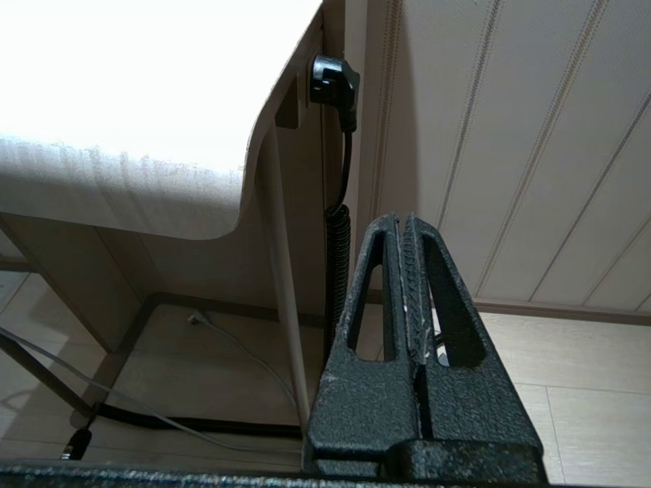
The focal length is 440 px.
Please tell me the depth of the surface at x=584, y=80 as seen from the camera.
It's 546 mm away.

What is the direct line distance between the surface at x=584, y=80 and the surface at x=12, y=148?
613 mm or so.

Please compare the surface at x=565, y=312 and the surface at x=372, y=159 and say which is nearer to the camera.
Going with the surface at x=372, y=159.

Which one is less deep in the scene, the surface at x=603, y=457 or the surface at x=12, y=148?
The nearer one is the surface at x=12, y=148.

